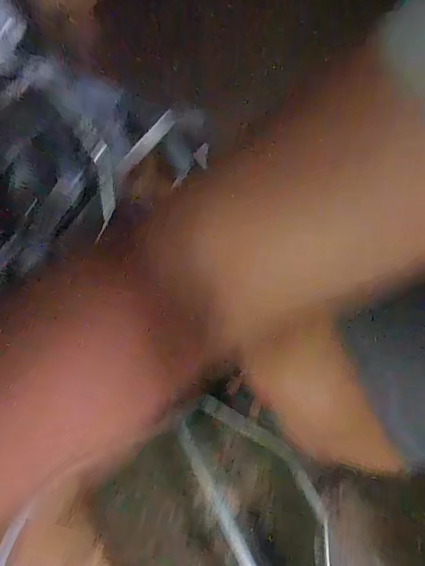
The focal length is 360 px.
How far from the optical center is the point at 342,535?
60.2 centimetres

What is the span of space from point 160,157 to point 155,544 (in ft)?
2.510

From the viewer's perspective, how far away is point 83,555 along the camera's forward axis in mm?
571

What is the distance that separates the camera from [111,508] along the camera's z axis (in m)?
0.605

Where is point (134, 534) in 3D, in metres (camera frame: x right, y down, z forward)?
(-0.128, 0.414, 0.598)

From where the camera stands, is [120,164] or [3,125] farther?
[120,164]

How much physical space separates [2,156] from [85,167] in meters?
0.127

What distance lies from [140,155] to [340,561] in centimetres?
87.3

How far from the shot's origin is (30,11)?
2.675 feet

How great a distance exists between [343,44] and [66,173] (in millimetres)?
468

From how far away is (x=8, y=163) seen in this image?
0.591m

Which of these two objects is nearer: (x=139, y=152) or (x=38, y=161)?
(x=38, y=161)

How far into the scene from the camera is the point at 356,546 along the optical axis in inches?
23.37

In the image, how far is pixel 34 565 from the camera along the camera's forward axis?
1.784ft

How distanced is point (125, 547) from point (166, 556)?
0.069m

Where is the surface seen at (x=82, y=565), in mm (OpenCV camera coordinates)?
(-201, 439, 564)

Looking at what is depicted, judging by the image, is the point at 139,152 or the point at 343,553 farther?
the point at 139,152

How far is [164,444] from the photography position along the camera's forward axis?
659 mm

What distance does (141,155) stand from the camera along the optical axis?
0.840 m

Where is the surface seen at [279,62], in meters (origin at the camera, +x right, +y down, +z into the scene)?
(0.110, -0.363, 0.598)

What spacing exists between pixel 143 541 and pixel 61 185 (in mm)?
614
